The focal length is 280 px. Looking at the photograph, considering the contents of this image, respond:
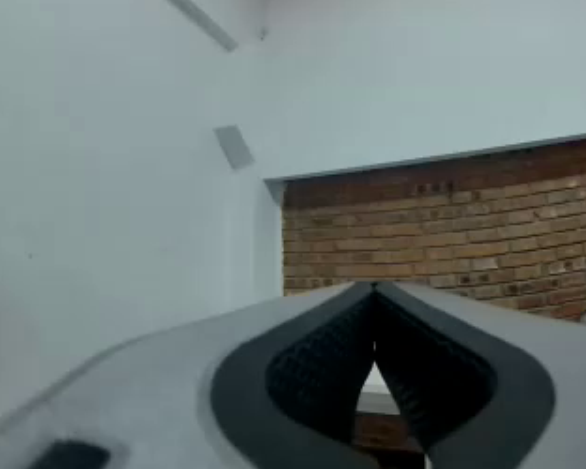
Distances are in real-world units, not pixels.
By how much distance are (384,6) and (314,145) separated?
85.3 cm

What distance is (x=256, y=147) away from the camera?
137.5 centimetres

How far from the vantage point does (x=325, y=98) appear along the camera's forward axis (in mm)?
1245

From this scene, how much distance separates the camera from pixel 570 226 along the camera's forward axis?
0.829m

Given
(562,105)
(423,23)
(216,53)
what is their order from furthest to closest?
(216,53)
(423,23)
(562,105)

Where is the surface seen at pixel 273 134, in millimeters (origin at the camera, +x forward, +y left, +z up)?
(1389, 114, 497)

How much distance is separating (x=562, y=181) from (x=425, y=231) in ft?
2.132

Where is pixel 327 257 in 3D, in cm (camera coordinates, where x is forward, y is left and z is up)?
(139.1, -16.3, -11.5)

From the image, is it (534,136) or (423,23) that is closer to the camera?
(534,136)

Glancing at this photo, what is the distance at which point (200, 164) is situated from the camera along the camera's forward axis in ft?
4.152

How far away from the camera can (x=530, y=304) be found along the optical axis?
92.9cm

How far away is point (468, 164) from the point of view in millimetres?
1046

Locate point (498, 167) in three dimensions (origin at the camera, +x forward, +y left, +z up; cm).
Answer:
(97.8, -87.1, 24.4)

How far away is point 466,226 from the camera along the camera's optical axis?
1063 millimetres

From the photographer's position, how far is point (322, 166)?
4.106ft

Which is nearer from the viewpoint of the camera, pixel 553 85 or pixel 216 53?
pixel 553 85

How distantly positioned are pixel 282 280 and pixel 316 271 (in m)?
0.198

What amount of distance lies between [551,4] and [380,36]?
2.954 ft

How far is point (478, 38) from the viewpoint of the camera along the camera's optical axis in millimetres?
861

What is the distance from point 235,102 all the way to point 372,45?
73.4cm

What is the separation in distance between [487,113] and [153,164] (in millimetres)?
1338

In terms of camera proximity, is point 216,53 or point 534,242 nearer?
point 534,242

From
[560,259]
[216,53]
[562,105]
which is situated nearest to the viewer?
[562,105]
